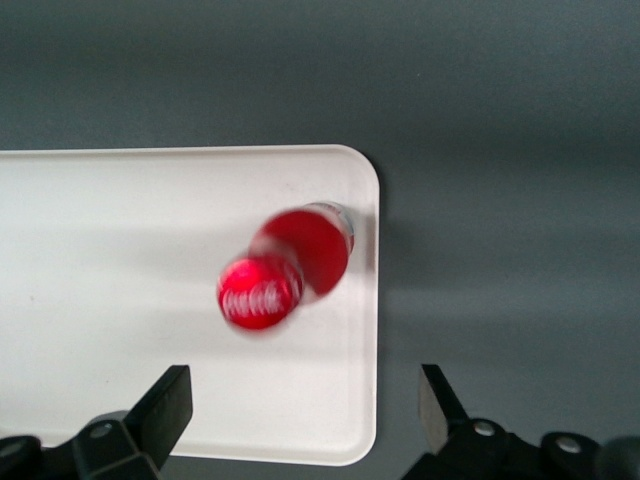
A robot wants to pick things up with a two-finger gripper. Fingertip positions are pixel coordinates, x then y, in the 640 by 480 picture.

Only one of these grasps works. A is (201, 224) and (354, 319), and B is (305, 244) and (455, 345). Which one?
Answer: A

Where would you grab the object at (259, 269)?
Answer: [[240, 223], [331, 304]]

